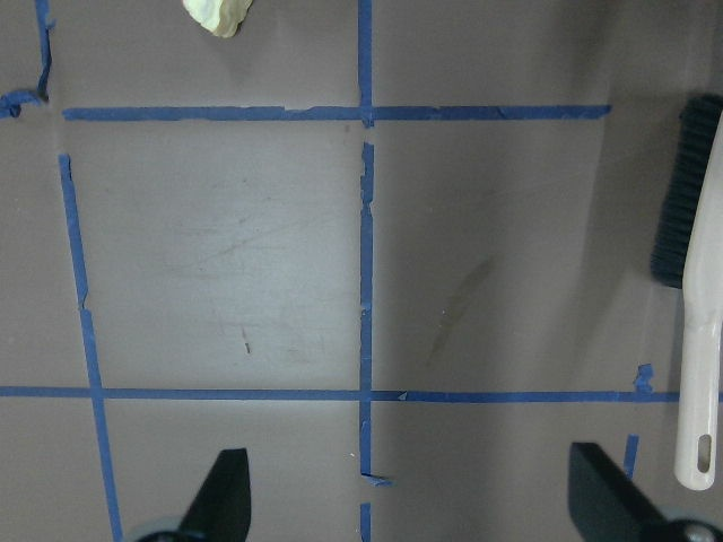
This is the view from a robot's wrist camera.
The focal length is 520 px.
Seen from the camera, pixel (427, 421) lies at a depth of 46.6 cm.
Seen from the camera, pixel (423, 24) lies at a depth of 38.2 cm.
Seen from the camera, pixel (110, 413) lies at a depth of 47.0 cm.
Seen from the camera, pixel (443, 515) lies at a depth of 49.0 cm.
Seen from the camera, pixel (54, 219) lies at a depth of 42.5 cm.
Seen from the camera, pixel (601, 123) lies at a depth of 39.7 cm.
